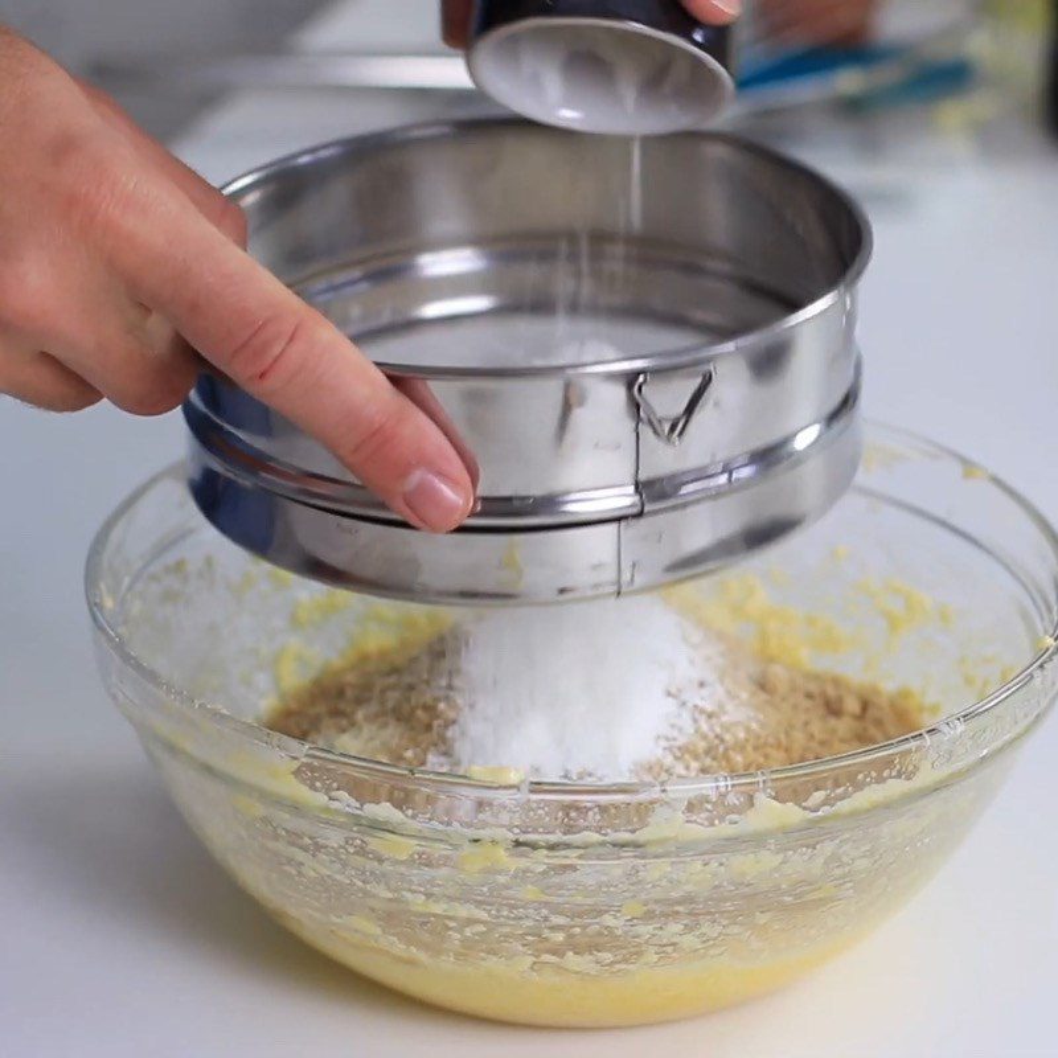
> How wide is the sieve clip at (669, 422), so I know how far to open the claw, in meters?
about 0.018m
> So how far is the metal sieve at (556, 353) from the sieve clip at (669, 422), in meters?
about 0.101m
> What's the distance from my viewpoint to the metal sieve at (556, 353), in meters?
about 0.705m
> From where this photo was taken, how far away is the sieve clip at (669, 422), in meters?
about 0.609m
> What is the longest measurement of the metal sieve at (556, 353), in meters?
about 0.160m
